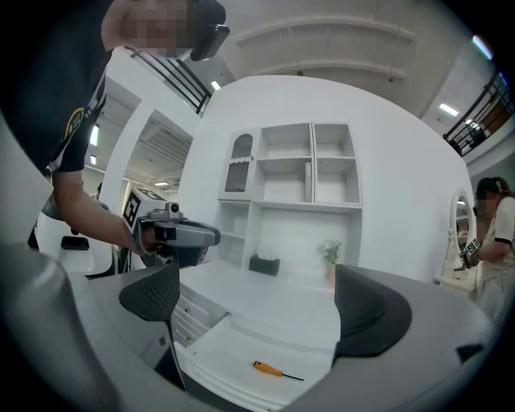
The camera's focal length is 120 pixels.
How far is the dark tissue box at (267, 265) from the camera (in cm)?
82.1
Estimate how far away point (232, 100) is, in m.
1.520
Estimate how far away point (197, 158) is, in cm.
149.8
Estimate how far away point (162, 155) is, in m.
2.381
